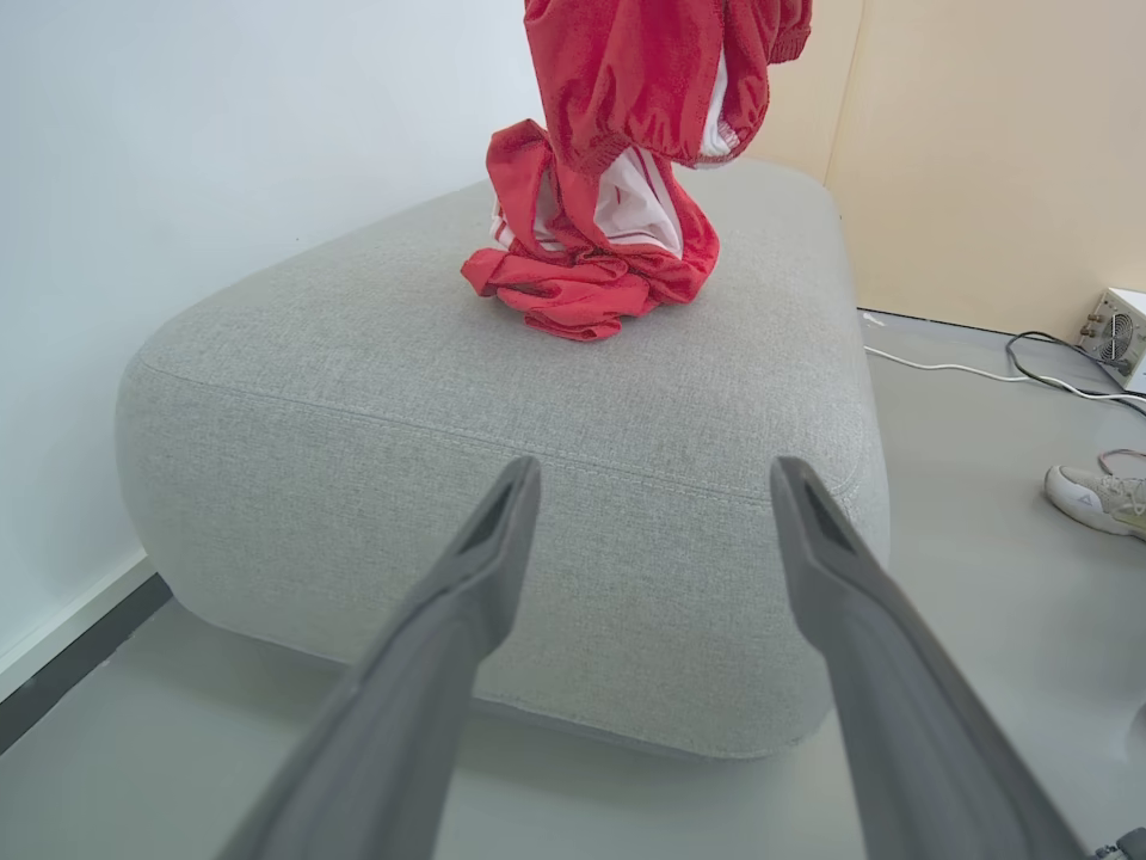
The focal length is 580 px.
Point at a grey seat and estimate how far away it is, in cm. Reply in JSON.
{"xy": [507, 393], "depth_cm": 36.3}
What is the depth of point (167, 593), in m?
0.571
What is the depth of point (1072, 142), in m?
1.204
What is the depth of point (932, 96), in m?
1.214
